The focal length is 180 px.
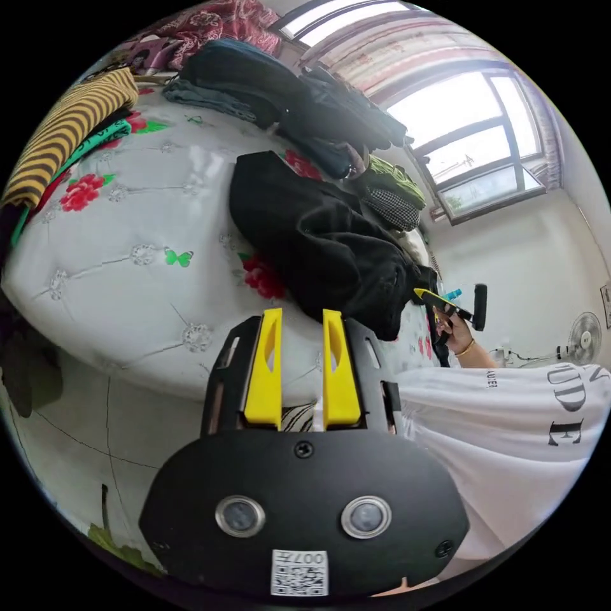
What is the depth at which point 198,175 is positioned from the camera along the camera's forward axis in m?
0.207

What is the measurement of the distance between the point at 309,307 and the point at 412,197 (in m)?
0.646

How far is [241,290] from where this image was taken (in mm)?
221

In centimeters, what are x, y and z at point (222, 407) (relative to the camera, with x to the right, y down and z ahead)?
(-3.5, 4.0, 6.1)

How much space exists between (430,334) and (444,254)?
1523 millimetres

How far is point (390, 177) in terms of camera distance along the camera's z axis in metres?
0.497

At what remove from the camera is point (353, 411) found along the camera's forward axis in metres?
0.063

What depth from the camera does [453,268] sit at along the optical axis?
168.6cm

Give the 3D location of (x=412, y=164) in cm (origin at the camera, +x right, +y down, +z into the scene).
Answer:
(99.4, -139.2, 120.7)

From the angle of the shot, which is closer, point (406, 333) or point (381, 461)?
point (381, 461)

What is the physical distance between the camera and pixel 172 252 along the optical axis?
0.168 metres

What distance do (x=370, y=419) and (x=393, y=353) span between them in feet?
1.592

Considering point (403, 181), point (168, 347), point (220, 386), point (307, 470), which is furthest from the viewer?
point (403, 181)

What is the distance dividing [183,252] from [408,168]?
2031mm

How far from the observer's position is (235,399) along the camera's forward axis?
0.064 meters

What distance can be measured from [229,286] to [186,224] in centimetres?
10.5

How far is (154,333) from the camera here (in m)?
0.136

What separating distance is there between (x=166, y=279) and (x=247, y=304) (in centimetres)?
10.3

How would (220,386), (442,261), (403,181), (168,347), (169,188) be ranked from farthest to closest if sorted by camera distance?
(442,261)
(403,181)
(169,188)
(168,347)
(220,386)

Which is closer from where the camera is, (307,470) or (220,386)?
(307,470)

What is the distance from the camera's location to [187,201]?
0.627 feet

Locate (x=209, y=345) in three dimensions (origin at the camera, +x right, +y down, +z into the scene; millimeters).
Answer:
(-109, 40, 176)

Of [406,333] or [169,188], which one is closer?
[169,188]
